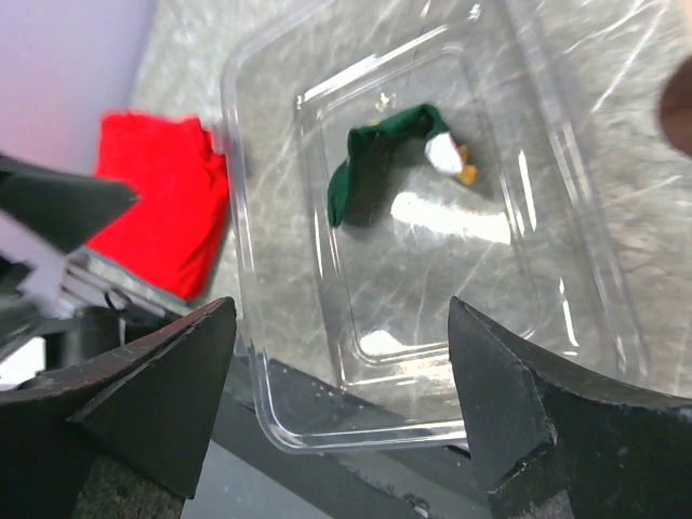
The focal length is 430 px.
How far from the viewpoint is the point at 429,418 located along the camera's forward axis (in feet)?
1.308

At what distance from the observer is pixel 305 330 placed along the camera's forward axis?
48.0cm

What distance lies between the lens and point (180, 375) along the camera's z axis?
0.102 metres

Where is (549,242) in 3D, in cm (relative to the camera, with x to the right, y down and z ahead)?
(16.9, -1.3, 36.7)

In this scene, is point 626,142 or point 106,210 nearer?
point 106,210

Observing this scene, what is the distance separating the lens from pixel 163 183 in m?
0.568

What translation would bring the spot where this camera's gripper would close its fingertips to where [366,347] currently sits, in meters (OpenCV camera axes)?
(0.017, 0.075, 0.291)

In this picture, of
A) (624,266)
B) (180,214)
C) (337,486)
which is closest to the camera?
(624,266)

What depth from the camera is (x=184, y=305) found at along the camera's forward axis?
0.572 meters

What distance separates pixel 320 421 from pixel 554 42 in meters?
0.436

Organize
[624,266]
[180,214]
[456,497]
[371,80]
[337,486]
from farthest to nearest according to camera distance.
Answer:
[180,214], [371,80], [337,486], [456,497], [624,266]

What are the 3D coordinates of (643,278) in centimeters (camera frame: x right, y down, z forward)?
(22.7, 1.7, 33.0)

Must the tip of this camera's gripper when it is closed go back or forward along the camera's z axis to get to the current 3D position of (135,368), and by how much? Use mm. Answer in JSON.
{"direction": "back", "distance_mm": 64}

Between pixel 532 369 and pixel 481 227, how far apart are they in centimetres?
32.8

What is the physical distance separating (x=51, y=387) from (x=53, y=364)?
0.472 metres

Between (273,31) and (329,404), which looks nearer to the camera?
(329,404)

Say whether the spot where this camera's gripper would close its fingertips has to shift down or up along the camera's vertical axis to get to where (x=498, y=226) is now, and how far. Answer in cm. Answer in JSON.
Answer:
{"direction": "up", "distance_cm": 4.7}

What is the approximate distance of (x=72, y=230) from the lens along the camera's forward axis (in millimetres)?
253

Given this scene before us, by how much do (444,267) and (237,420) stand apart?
307mm

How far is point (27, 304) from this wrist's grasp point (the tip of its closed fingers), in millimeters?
126

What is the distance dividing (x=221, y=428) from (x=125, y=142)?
0.434 metres

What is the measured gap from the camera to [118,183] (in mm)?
239

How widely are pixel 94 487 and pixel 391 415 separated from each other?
37.3 cm

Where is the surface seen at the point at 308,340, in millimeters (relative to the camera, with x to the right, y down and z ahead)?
(-51, 92, 475)

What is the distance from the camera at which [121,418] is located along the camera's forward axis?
7.8cm

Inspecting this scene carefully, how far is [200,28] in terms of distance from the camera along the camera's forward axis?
0.646 m

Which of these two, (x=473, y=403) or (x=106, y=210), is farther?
(x=106, y=210)
